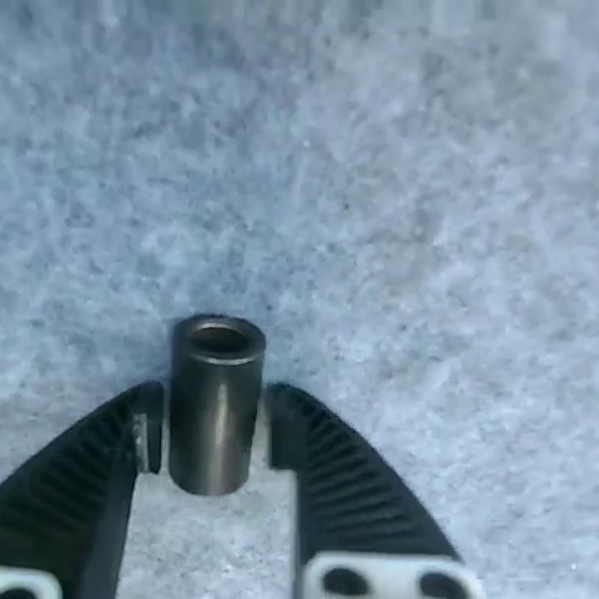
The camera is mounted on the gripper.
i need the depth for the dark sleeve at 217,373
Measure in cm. Somewhere near 10.5 cm.
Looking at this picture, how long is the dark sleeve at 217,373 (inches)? It's about 1.5 in long.
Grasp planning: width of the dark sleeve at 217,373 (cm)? Just about 1.8 cm.
